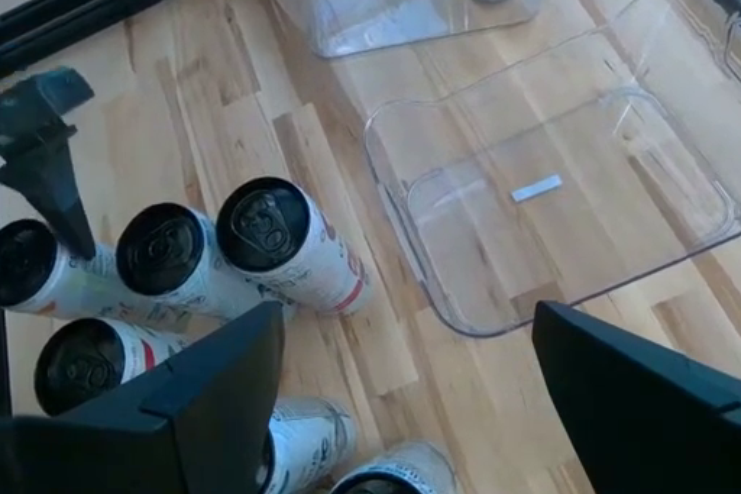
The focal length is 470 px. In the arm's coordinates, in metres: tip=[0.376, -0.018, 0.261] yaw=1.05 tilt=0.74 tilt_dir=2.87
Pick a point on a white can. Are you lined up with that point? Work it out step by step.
White can: at (411, 470)
Going straight down, the gripper lands at: (463, 381)
Error right in the picture ≈ -0.021 m
Error up in the picture ≈ -0.046 m
Picture right, in the arm's axes = (cos(yaw), sin(yaw)) = (cos(1.05), sin(1.05)) = (0.498, 0.867)
Picture up, in the arm's axes = (-sin(yaw), cos(yaw)) = (-0.867, 0.498)
Move = error right × picture right + error up × picture up = -0.021 × (0.498, 0.867) + (-0.046) × (-0.867, 0.498) = (0.029, -0.041) m
Target = tip + move = (0.376, -0.018) + (0.029, -0.041) = (0.405, -0.059) m
Length of the move = √(0.029² + (-0.041)²) = 0.050 m
Lined up (within 0.02 m)? 0.050 ≥ 0.02, so no
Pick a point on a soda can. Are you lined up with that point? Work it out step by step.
Soda can: at (38, 280)
Going straight down, the gripper lands at: (463, 381)
Error right in the picture ≈ -0.235 m
Error up in the picture ≈ 0.050 m
Picture right, in the arm's axes = (cos(yaw), sin(yaw)) = (cos(1.05), sin(1.05)) = (0.498, 0.867)
Picture up, in the arm's axes = (-sin(yaw), cos(yaw)) = (-0.867, 0.498)
Move = error right × picture right + error up × picture up = -0.235 × (0.498, 0.867) + 0.050 × (-0.867, 0.498) = (-0.160, -0.179) m
Target = tip + move = (0.376, -0.018) + (-0.160, -0.179) = (0.216, -0.197) m
Length of the move = √((-0.160)² + (-0.179)²) = 0.240 m
Lined up (within 0.02 m)? 0.240 ≥ 0.02, so no
